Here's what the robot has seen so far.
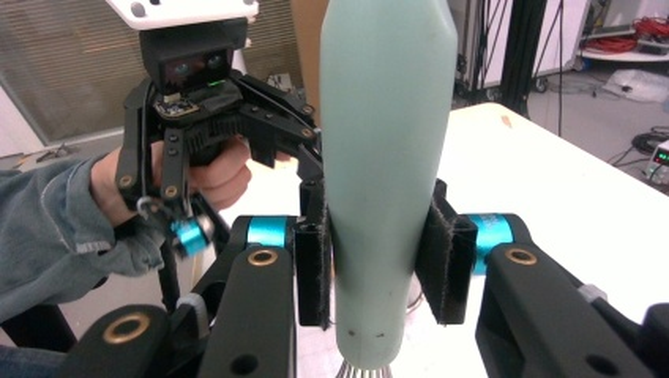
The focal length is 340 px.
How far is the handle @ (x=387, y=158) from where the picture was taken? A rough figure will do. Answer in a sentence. The distance from the camera to the handle @ (x=387, y=158) is 7 centimetres.
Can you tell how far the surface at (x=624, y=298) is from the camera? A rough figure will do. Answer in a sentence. From the look of it, the surface at (x=624, y=298) is 30 centimetres from the camera.
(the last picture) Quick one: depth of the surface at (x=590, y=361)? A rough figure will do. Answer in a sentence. Looking through the camera, the surface at (x=590, y=361) is about 5 centimetres away.
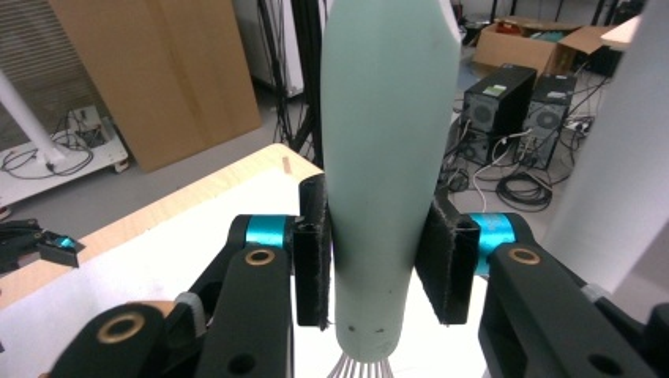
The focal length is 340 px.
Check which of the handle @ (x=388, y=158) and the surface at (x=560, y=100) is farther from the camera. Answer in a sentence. Ranking the handle @ (x=388, y=158) and the surface at (x=560, y=100) by depth, the farther comes out as the surface at (x=560, y=100).
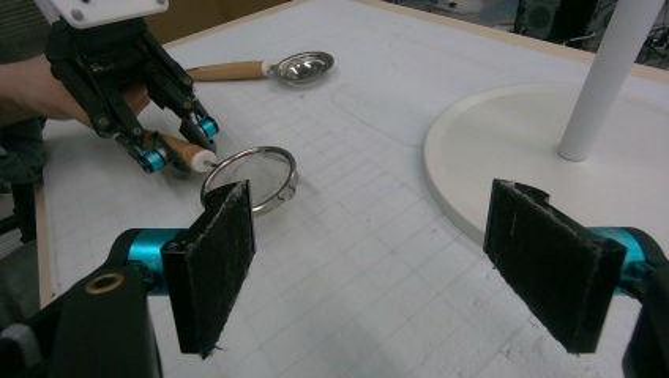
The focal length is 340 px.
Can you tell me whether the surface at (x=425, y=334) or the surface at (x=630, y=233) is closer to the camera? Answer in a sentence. Of the surface at (x=425, y=334) and the surface at (x=630, y=233), nearest the camera position is the surface at (x=630, y=233).
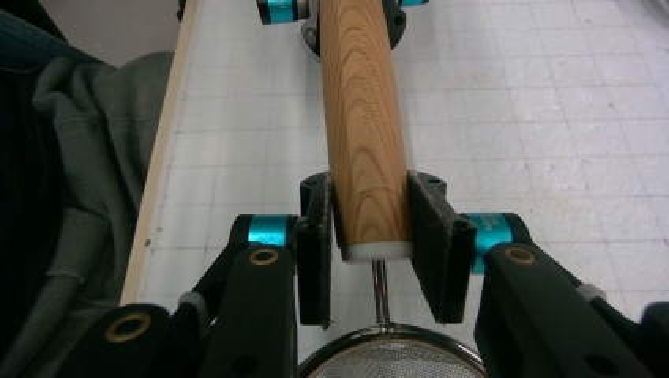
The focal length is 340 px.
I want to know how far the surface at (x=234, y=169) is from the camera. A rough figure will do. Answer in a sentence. Relative to the camera, the surface at (x=234, y=169) sits at a depth of 16 centimetres.
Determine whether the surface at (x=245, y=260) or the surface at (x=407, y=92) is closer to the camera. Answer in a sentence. In the depth comparison of the surface at (x=245, y=260) and the surface at (x=407, y=92), the closer one is the surface at (x=245, y=260).
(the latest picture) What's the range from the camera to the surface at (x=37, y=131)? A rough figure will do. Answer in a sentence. From the look of it, the surface at (x=37, y=131) is 24 centimetres from the camera.
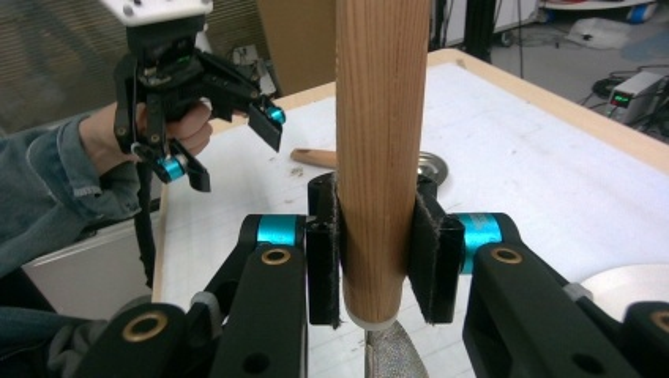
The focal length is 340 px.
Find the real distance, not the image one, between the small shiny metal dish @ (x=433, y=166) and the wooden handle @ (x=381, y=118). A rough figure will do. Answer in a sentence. The small shiny metal dish @ (x=433, y=166) and the wooden handle @ (x=381, y=118) are 33 centimetres apart.
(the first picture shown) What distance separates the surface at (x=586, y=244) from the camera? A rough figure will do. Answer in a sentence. The distance between the lens and the surface at (x=586, y=244) is 36 centimetres.
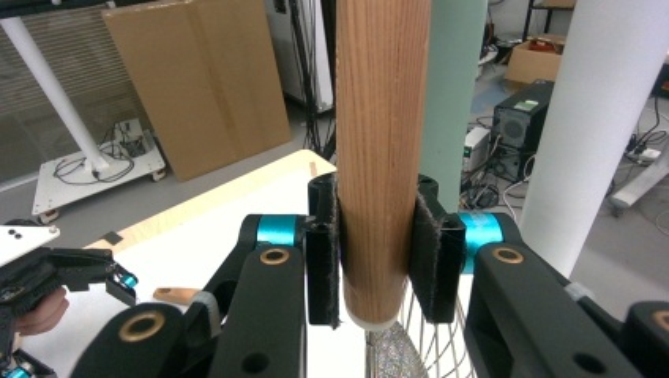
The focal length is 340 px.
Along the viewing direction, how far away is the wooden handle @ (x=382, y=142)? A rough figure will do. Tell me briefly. The scene depth at the wooden handle @ (x=382, y=142) is 8 centimetres.
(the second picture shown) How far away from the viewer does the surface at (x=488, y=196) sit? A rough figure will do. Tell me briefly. The surface at (x=488, y=196) is at a depth of 151 centimetres.
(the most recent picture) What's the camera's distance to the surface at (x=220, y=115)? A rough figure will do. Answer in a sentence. Seen from the camera, the surface at (x=220, y=115) lies at a depth of 192 centimetres.
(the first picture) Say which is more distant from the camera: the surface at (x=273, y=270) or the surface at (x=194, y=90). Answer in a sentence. Between the surface at (x=273, y=270) and the surface at (x=194, y=90), the more distant from the lens is the surface at (x=194, y=90).
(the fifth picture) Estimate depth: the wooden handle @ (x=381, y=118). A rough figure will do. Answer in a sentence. The range from the camera to the wooden handle @ (x=381, y=118) is 8 centimetres.
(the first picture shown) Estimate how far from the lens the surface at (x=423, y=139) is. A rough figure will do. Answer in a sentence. The distance from the camera to the surface at (x=423, y=139) is 7 centimetres.
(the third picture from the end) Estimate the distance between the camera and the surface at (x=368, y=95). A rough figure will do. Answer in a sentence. The surface at (x=368, y=95) has a depth from the camera of 9 centimetres.
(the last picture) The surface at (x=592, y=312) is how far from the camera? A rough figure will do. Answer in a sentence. The estimated depth of the surface at (x=592, y=312) from the camera is 6 centimetres.
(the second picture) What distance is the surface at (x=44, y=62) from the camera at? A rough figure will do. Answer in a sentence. The camera is separated from the surface at (x=44, y=62) by 201 centimetres.
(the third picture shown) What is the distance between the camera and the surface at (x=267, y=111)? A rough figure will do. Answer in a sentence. Looking through the camera, the surface at (x=267, y=111) is about 36 centimetres away.
